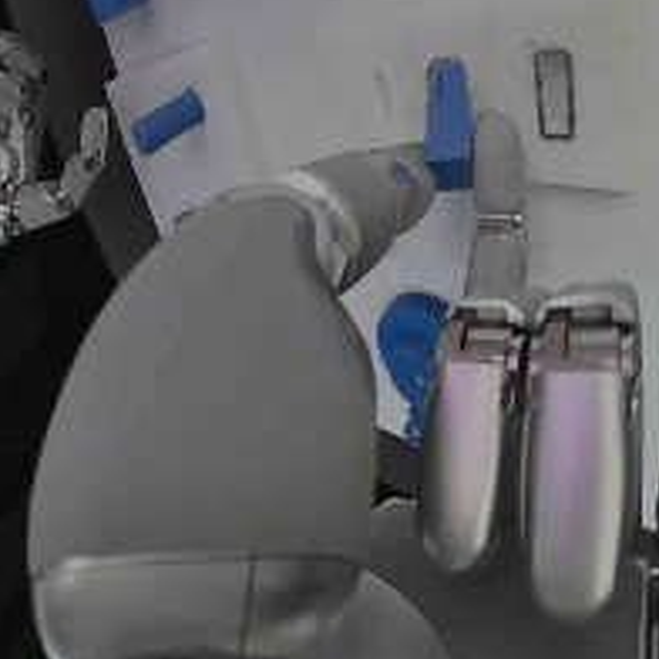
foreground pick, the spot at pixel (317, 42) vs the spot at pixel (448, 25):
The spot at pixel (448, 25)
foreground pick, the spot at pixel (122, 196) vs the spot at pixel (304, 1):
The spot at pixel (304, 1)
foreground pick, the spot at pixel (539, 85) vs the spot at pixel (549, 189):
The spot at pixel (539, 85)
the spot at pixel (421, 38) depth (from camera):
13.7cm
